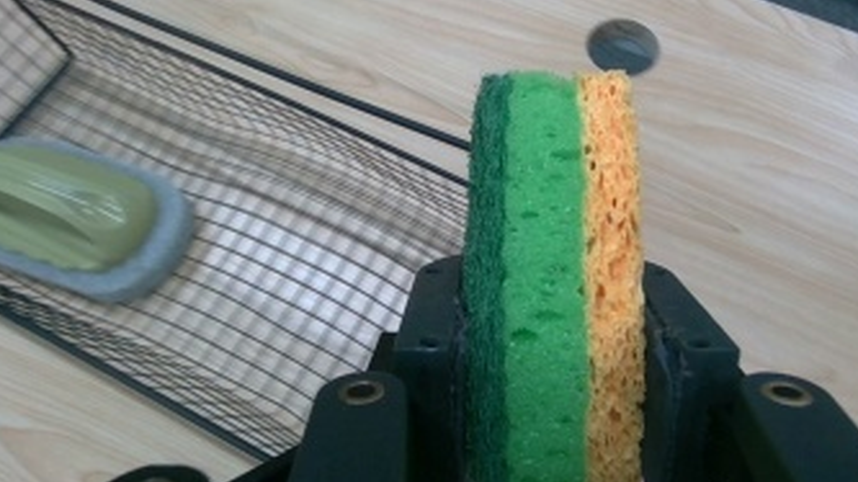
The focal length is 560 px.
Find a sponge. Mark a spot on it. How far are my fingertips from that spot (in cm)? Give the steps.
Where the fingertips would meet: pixel (535, 297), depth ≈ 11.2 cm
Sponge: pixel (550, 259), depth ≈ 8.0 cm
Forward = object depth - fingertip depth = 8.0 - 11.2 = -3.2 cm
Right of the fingertips ≈ 0.0 cm
Down from the fingertips ≈ -0.7 cm
Distance = √(forward² + right² + down²) = √((-3.2)² + 0.0² + (-0.7)²) = 3.3 cm
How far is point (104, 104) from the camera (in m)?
0.37
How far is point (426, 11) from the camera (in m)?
0.39
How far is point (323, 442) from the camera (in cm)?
6.2
